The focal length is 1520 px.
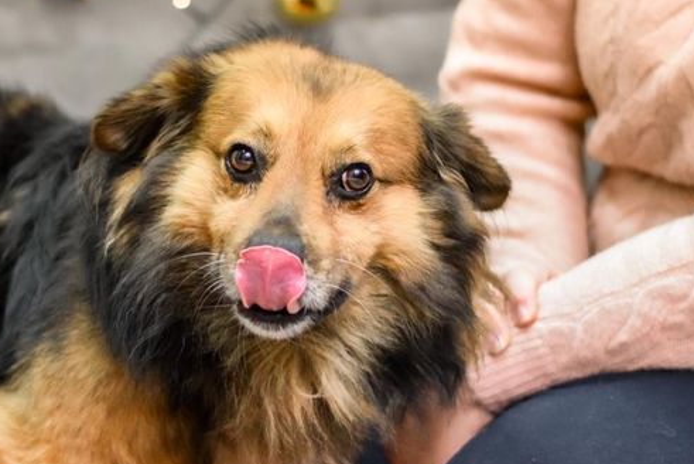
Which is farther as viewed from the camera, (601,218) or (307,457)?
(601,218)

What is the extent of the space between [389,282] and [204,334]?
24cm

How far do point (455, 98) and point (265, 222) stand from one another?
0.74 metres

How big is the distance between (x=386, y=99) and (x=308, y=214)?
0.23m

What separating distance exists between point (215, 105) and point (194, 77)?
0.18 ft

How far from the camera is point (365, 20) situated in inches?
131

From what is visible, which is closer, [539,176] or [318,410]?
[318,410]

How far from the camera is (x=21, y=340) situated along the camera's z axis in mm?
1926

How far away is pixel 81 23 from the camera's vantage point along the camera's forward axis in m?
3.27

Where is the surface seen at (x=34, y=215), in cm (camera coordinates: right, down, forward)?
(-42, -2, 204)

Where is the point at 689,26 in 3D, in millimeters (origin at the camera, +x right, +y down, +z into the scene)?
(458, -276, 2099)

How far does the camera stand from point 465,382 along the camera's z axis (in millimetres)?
2045

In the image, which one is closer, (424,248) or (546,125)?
(424,248)

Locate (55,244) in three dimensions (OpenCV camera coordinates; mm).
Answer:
(-380, 16, 1965)

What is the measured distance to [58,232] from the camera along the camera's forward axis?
1971 millimetres

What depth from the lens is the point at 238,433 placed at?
6.20 feet

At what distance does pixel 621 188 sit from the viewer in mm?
2303

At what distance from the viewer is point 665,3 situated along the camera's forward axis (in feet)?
6.97

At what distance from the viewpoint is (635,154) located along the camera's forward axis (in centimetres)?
221

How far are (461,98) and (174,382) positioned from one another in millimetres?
758

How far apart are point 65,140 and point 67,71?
1226mm
